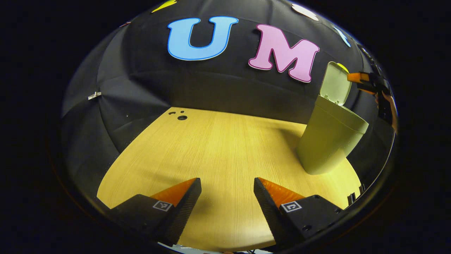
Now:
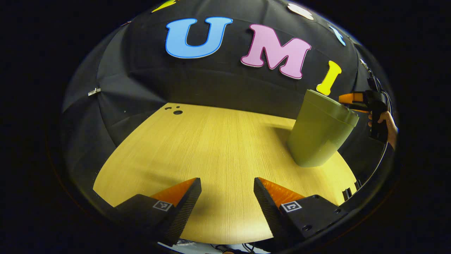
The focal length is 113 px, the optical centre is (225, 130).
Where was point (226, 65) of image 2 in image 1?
[232, 67]
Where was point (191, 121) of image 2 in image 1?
[197, 126]
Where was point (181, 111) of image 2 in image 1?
[185, 116]
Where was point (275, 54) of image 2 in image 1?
[283, 56]
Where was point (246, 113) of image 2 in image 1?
[253, 117]
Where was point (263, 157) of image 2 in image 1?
[272, 165]
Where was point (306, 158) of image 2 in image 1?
[315, 166]
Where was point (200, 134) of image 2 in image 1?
[207, 140]
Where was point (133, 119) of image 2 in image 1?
[136, 123]
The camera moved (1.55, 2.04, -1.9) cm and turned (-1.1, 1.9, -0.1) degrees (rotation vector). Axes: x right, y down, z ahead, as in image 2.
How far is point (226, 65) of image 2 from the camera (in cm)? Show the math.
Same point in image 1: (232, 67)
Lens distortion: too large to triangulate
Depth by eye: about 46.8 cm
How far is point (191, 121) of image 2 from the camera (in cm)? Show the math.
Same point in image 1: (197, 126)
Lens distortion: small
With the camera's turn undone = (197, 126) rotated by (1.1, -1.9, 0.1) degrees = (193, 124)
Parallax in y = 124 - 121 = 3 px, too small to triangulate
Depth by eye: about 53.4 cm
